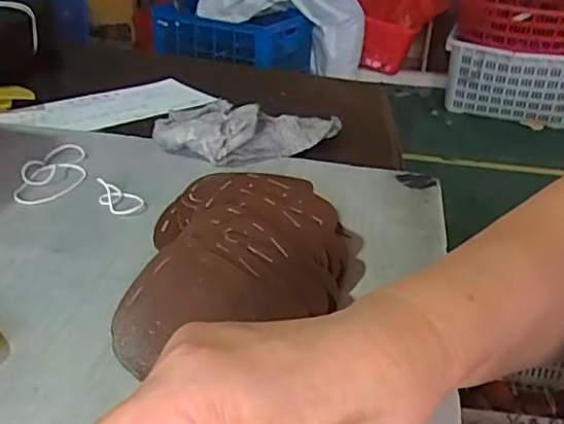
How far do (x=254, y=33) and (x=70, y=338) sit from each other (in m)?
2.144

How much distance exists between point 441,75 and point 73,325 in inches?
105.08

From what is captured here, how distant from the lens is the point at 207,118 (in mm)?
493

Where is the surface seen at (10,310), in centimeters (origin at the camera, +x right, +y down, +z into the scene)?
(-14.3, 5.2, 31.7)

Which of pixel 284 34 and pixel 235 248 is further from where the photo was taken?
pixel 284 34

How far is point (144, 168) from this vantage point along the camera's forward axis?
1.542 feet

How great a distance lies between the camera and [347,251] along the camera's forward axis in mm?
368

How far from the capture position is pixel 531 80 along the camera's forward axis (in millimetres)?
2491

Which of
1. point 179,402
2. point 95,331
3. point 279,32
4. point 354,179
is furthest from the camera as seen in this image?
point 279,32

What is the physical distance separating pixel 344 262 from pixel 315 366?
0.172 metres

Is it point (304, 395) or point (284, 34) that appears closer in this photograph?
point (304, 395)

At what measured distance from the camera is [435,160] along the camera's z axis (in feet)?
7.521

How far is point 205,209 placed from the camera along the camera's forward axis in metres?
0.373

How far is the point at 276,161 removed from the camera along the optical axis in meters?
0.505

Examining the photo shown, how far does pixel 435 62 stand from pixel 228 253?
2.592m

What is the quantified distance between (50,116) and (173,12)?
72.60 inches

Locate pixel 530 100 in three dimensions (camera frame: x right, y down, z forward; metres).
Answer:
(1.055, -0.474, 2.549)

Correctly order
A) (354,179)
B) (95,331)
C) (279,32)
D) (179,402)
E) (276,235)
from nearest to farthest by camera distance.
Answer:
(179,402), (95,331), (276,235), (354,179), (279,32)

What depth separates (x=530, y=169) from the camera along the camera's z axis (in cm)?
235.0

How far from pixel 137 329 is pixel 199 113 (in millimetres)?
249

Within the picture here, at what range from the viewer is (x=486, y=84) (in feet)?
8.427

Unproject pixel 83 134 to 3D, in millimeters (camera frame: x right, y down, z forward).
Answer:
(-173, -68, 525)

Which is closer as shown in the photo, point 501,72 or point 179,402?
point 179,402
